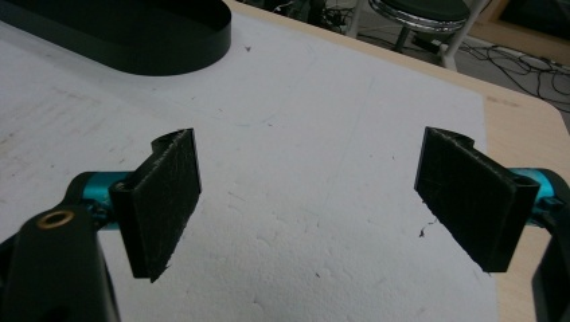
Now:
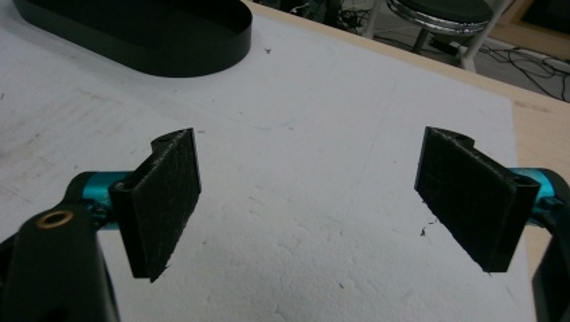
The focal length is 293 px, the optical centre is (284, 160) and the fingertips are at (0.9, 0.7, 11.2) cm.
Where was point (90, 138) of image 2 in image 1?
[67, 137]
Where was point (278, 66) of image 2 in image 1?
[259, 64]
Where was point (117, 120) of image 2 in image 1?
[95, 118]
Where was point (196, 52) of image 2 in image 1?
[176, 51]
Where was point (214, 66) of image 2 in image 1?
[194, 64]
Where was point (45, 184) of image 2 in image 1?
[20, 184]
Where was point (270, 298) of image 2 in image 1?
[249, 289]
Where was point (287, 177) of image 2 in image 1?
[265, 172]
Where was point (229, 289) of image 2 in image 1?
[208, 281]
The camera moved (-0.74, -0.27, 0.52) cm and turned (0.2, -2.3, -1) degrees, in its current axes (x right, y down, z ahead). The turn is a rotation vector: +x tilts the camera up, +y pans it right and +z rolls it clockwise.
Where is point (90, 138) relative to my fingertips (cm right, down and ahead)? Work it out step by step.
Match in image 1: (67, 137)
Lens distortion: small
Corrected for the turn = (67, 137) rotated by (-0.2, 2.3, 1) degrees = (85, 135)
Shift in x = 85 - 90 = -5 px, too small to triangulate
Depth ≈ 22.4 cm
Right of the camera ≈ -15.0 cm
Down from the camera ≈ -1.7 cm
From the fingertips = (right, down, depth) - fingertips = (-15.0, -1.7, 22.4) - (0.9, 0.7, 11.2) = (-15.9, -2.4, 11.2) cm
Between the fingers? no
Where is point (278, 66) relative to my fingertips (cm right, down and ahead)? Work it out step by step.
Match in image 1: (259, 64)
Lens distortion: small
Corrected for the turn = (259, 64) rotated by (-0.2, 2.3, 1) degrees = (272, 65)
Shift in x = 272 - 278 = -6 px, too small to triangulate
Depth ≈ 32.0 cm
Right of the camera = (x - centre x) · depth / focal length = (278 - 284) · 32.0 / 293 = -0.7 cm
Down from the camera = (y - centre y) · depth / focal length = (66 - 160) · 32.0 / 293 = -10.3 cm
From the fingertips = (right, down, depth) - fingertips = (-0.7, -10.3, 32.0) - (0.9, 0.7, 11.2) = (-1.6, -11.0, 20.8) cm
Between the fingers? no
